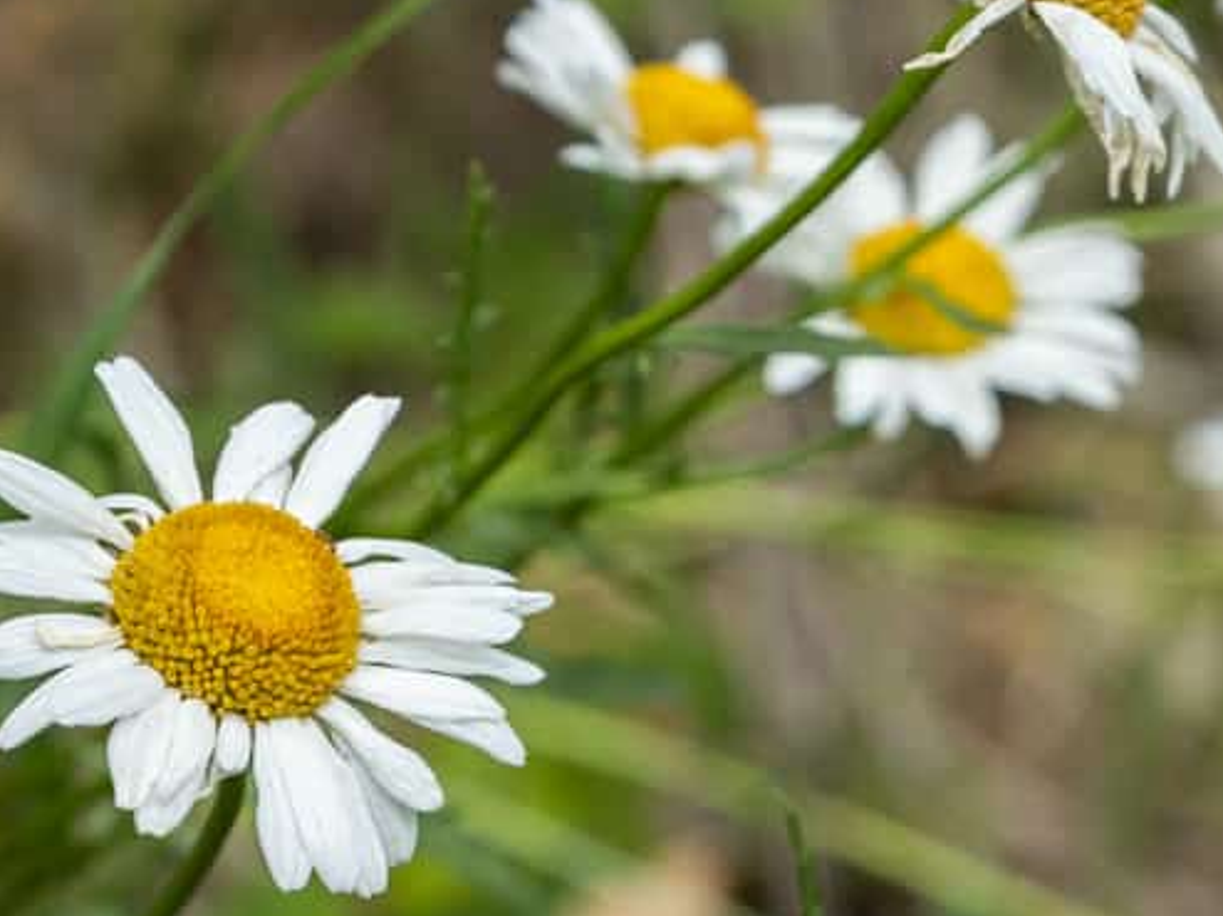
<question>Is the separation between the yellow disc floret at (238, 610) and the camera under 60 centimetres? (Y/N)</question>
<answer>Y</answer>
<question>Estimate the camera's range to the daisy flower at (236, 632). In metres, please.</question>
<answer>0.256 metres</answer>
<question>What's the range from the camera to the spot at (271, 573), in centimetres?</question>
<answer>25.9 centimetres</answer>
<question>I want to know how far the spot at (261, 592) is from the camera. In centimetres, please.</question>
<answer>25.8 centimetres</answer>
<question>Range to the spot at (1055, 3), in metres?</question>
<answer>0.266 metres</answer>
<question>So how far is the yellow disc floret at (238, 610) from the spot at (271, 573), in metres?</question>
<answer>0.004 metres</answer>
